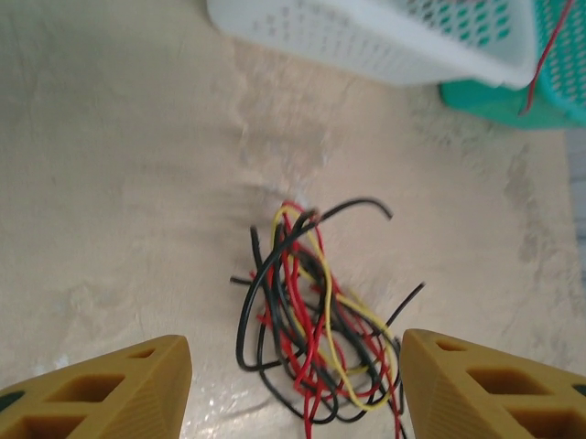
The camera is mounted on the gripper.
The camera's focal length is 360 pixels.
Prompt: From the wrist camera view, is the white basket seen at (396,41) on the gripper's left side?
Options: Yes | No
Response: No

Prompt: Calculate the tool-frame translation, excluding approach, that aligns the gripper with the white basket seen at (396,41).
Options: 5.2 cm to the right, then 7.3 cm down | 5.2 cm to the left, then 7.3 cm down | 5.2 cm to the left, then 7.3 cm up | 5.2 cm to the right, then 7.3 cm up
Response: 5.2 cm to the right, then 7.3 cm up

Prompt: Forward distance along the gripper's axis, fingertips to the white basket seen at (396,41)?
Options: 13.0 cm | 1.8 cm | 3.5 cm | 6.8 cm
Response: 13.0 cm

